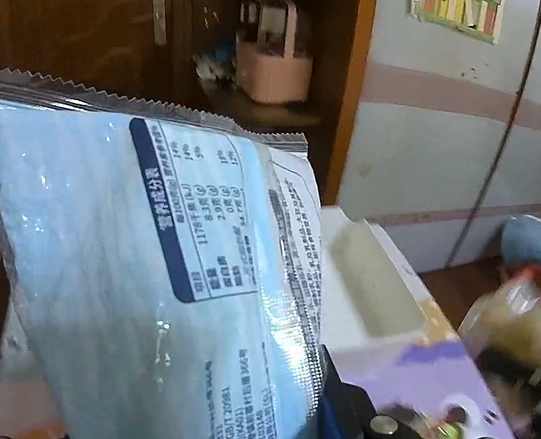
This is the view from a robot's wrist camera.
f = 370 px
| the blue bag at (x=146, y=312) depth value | 60 mm |
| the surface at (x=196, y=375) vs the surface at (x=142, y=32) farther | the surface at (x=142, y=32) |
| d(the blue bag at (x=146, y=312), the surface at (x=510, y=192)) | 1808 mm |
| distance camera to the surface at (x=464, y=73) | 982 mm |
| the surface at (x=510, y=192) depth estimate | 1446 mm |
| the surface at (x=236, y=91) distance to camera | 1125 mm |
